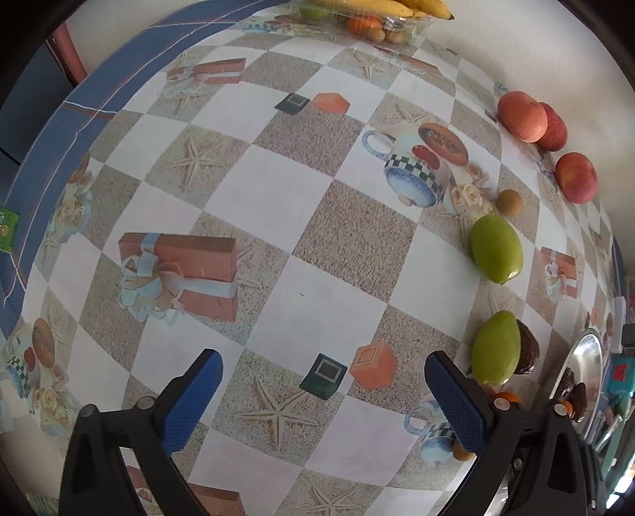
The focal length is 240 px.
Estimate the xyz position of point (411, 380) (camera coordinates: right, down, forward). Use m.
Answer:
(0.057, 0.064, 0.139)

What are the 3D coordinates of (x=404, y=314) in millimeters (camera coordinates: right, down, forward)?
(52, 22, 145)

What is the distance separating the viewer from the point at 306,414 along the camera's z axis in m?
0.13

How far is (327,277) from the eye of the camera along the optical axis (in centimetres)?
14.2

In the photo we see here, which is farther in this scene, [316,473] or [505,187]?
[505,187]

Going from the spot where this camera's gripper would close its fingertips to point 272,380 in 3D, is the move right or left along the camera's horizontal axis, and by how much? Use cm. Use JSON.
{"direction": "left", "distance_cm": 2.8}

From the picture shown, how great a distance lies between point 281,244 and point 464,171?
16.3cm

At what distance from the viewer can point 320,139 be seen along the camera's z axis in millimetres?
155

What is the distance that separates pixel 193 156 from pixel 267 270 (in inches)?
4.06

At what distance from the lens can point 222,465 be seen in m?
0.12

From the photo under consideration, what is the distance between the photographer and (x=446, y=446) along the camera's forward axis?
0.440 ft

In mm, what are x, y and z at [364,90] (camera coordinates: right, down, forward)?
(38, -167, 166)

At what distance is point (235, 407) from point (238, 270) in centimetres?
8.2

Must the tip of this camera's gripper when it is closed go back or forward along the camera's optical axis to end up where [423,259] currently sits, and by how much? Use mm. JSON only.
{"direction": "forward", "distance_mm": 22}

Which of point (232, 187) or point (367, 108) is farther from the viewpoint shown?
point (367, 108)

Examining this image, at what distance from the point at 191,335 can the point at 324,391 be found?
0.278 ft

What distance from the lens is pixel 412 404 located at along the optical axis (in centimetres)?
13.6

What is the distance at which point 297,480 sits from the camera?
0.12 m

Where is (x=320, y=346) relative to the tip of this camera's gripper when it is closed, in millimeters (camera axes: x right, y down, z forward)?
(0, 3, 5)

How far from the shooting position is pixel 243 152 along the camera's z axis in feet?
0.48

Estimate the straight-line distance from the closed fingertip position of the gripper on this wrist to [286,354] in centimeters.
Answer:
2.1

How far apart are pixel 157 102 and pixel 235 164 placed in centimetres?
13.1

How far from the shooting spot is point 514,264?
12.7 centimetres

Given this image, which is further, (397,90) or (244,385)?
(397,90)

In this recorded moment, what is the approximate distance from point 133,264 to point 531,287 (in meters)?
0.32
